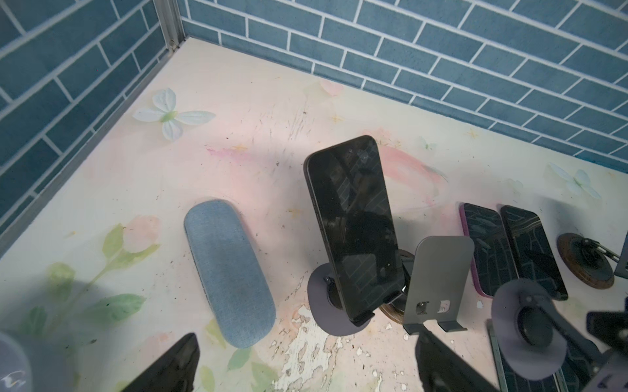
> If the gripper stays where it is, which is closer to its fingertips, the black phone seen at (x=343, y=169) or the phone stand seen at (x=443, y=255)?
black phone
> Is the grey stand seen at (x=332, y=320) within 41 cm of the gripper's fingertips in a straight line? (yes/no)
yes
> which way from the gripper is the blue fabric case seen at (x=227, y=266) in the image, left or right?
left
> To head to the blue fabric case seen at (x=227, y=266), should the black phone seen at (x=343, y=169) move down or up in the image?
down
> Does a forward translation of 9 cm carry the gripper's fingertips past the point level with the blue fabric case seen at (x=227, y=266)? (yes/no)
no
